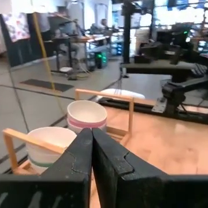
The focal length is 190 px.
How far from the camera would you say the shelf at (118, 97) is?
I'd estimate 0.73 meters.
Depth estimate for the spot at (56, 26), please.
The spot at (56, 26) sits about 4.07 meters away.
So which is further, the spot at (201, 157) or the spot at (73, 33)?
The spot at (73, 33) is further away.
what is distance of the spot at (186, 10) to the camera
It's roughly 3.81 meters from the lens.
